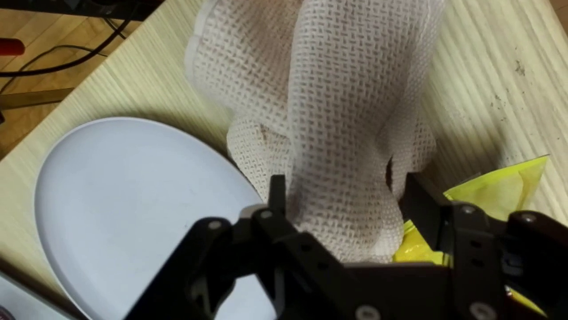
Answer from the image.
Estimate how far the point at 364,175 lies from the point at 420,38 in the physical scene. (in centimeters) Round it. Roughly 8 cm in a straight line.
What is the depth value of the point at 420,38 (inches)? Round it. About 7 in.
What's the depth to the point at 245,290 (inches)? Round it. About 12 in.
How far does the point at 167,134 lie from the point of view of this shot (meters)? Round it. About 0.27 m.
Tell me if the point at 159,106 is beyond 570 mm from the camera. no
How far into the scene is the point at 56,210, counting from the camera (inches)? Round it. Maybe 13 in.
